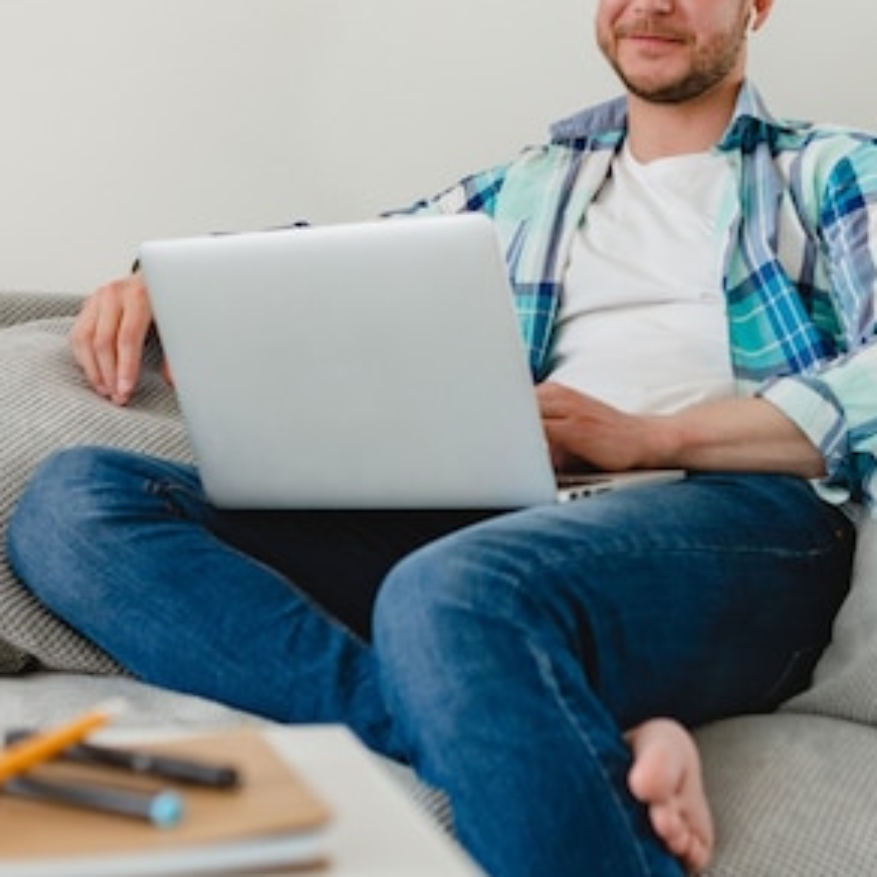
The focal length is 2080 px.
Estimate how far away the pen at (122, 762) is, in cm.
78.0
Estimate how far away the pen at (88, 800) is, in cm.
74.5
